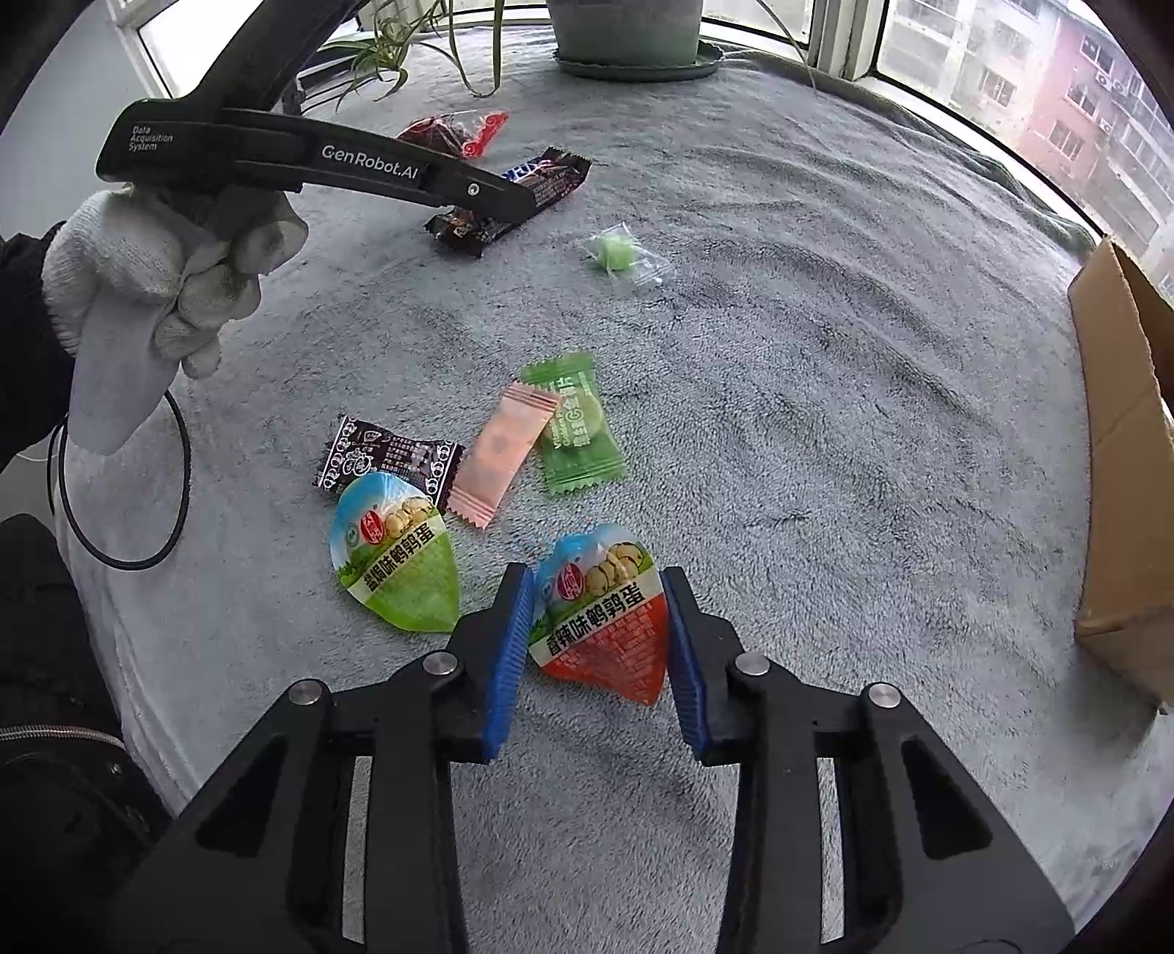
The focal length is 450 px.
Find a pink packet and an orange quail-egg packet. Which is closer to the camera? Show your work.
Pink packet: pixel (507, 452), depth ~ 14.0 cm
Orange quail-egg packet: pixel (602, 624), depth ~ 10.0 cm
Compare the depths: 10.0 < 14.0
Closer: orange quail-egg packet
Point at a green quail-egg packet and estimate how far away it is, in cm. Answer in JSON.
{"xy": [400, 558], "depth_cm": 11.7}
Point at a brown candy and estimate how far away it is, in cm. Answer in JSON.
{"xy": [382, 456], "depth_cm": 13.9}
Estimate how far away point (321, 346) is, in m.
0.17
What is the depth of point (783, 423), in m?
0.14
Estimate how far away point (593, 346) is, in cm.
15.8
